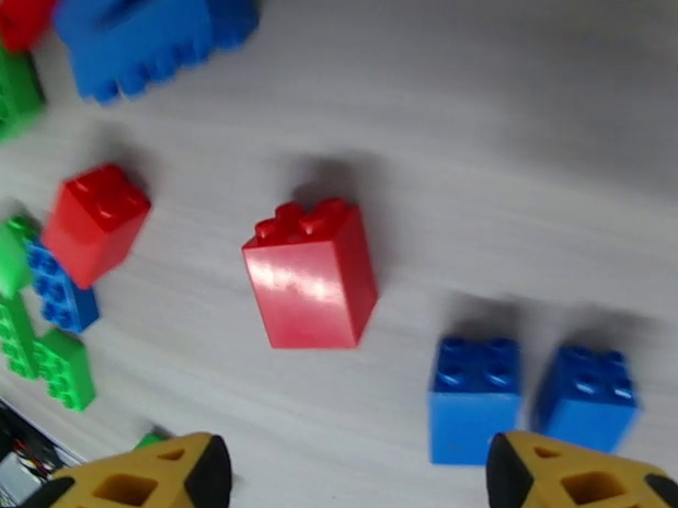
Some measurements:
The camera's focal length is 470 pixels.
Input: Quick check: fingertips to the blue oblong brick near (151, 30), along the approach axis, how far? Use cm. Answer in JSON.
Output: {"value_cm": 7.7}
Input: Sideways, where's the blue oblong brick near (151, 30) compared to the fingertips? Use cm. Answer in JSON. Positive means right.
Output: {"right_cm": -6.7}
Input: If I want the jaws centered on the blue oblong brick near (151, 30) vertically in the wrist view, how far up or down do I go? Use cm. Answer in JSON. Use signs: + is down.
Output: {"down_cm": -8.4}
